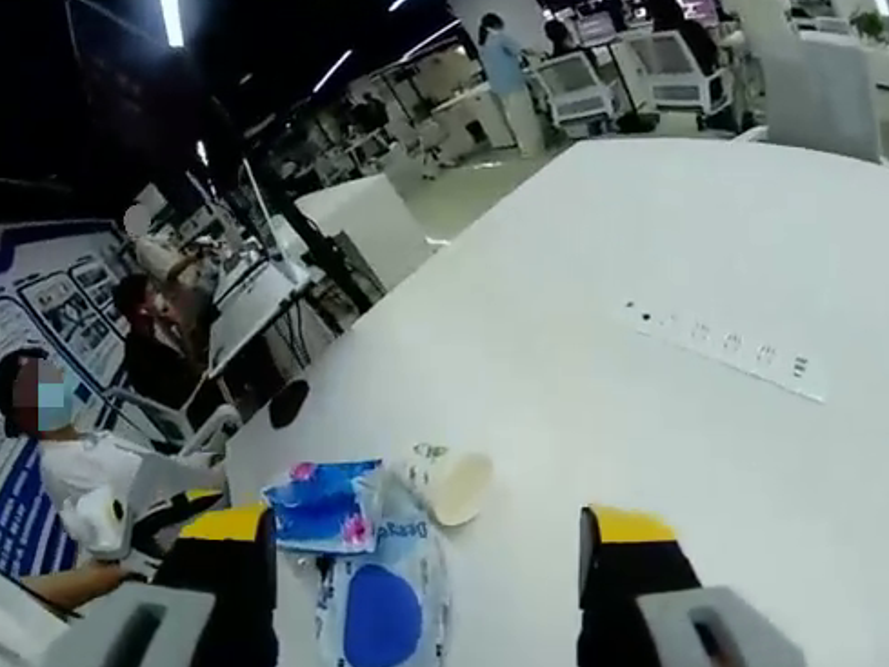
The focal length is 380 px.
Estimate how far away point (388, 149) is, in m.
4.82
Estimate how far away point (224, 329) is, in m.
0.77
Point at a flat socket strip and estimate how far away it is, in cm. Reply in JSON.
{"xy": [726, 346], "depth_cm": 30.1}
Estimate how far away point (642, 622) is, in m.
0.05
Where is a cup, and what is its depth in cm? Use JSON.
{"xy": [453, 482], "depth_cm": 31.6}
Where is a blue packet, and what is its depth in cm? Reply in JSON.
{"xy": [322, 506], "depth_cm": 34.1}
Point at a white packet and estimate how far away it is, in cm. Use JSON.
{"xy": [380, 624], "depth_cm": 26.8}
